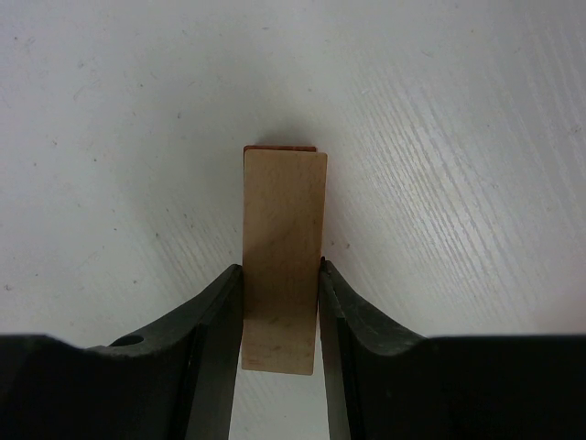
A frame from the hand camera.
* **the surface at (357,343) observed depth:** 6.8 cm
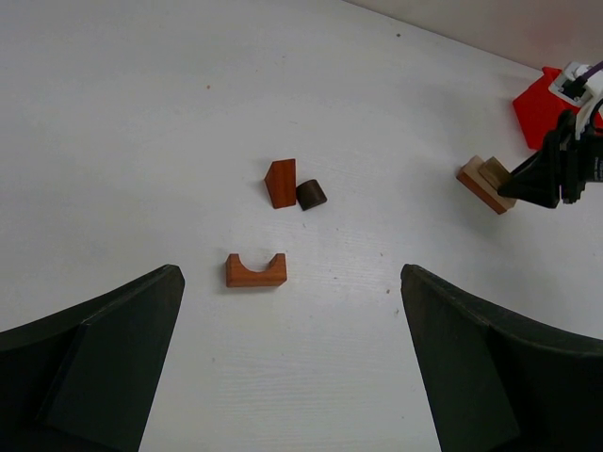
* **the surface at (172,310) observed depth:** 14.1 cm
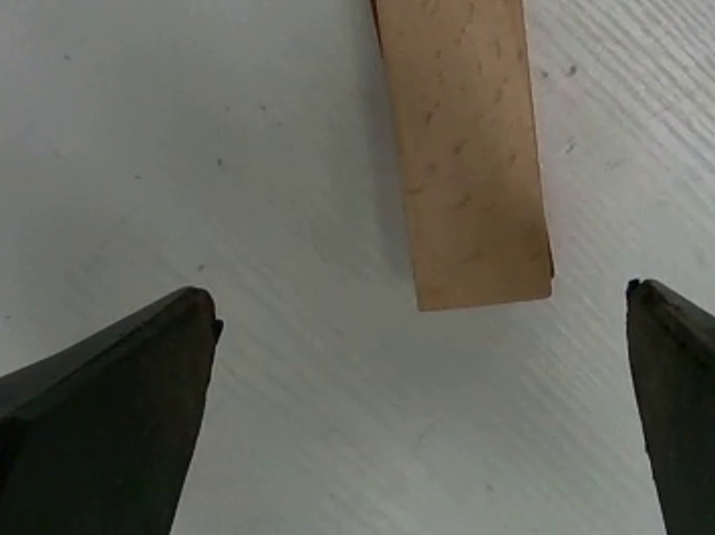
* **the surface at (417,109) observed depth:** 16.3 cm
